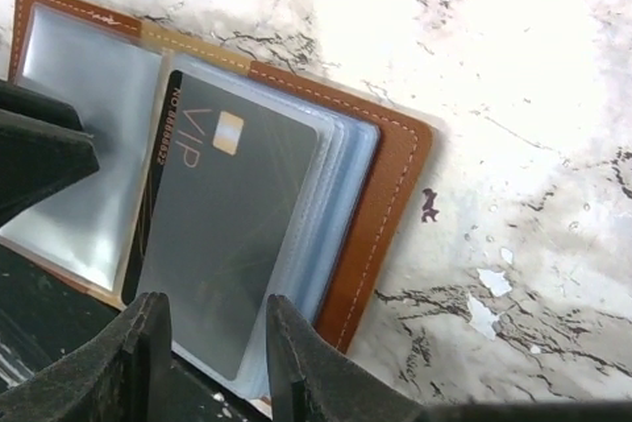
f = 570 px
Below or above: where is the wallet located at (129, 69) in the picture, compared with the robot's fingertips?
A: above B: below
A
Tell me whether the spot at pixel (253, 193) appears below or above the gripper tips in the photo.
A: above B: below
A
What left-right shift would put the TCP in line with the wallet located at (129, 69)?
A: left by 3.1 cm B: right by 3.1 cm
A
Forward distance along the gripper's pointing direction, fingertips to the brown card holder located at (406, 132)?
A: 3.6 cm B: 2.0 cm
A
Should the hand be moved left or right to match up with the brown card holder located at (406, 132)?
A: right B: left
A
